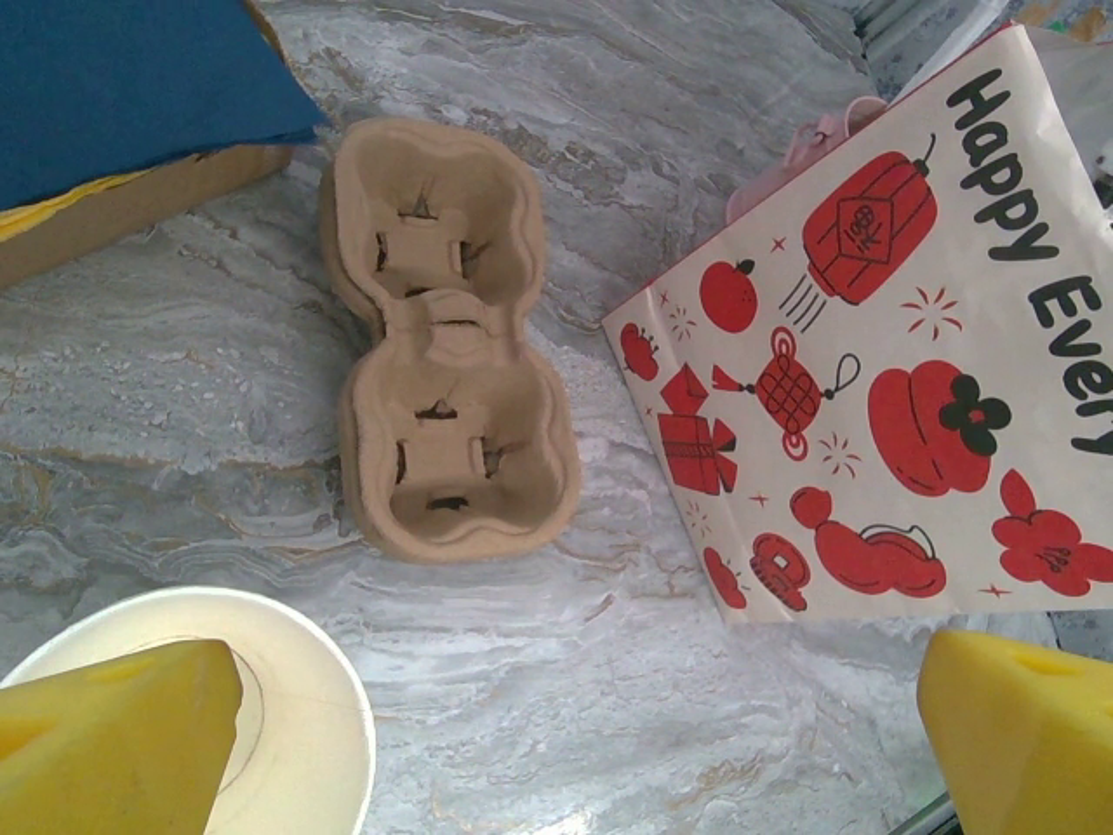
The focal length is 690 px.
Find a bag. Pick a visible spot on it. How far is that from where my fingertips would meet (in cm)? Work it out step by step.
Where the fingertips would meet: pixel (574, 675), depth ≈ 9.3 cm
Bag: pixel (872, 373), depth ≈ 29.1 cm
Forward = object depth - fingertip depth = 29.1 - 9.3 = 19.8 cm
Right of the fingertips ≈ 13.0 cm
Down from the fingertips ≈ -5.4 cm
Total distance = √(forward² + right² + down²) = √(19.8² + 13.0² + (-5.4)²) = 24.3 cm
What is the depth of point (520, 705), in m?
0.350
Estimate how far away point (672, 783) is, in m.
0.381
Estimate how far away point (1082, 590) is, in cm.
24.9
